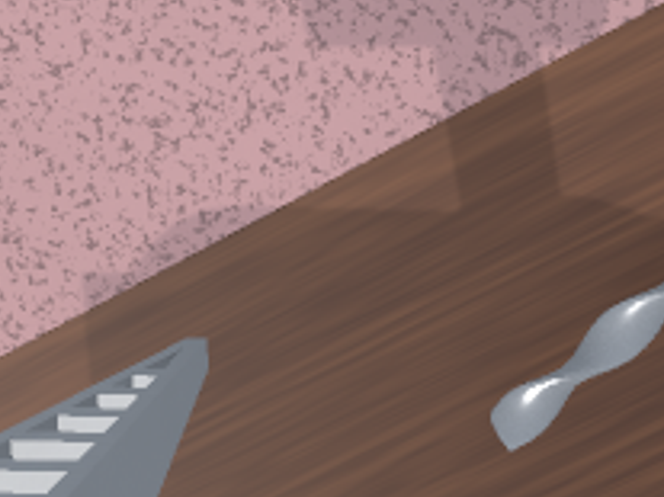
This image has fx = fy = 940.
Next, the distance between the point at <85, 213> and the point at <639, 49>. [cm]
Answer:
11.8 cm
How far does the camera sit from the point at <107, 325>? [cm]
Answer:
21.0 cm
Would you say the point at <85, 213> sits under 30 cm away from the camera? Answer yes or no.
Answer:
Yes
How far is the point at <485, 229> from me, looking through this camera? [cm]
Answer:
19.6 cm
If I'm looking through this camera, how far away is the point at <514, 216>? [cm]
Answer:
19.5 cm
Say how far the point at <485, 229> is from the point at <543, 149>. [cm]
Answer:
2.1 cm
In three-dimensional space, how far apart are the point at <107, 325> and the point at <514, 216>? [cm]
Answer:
9.0 cm
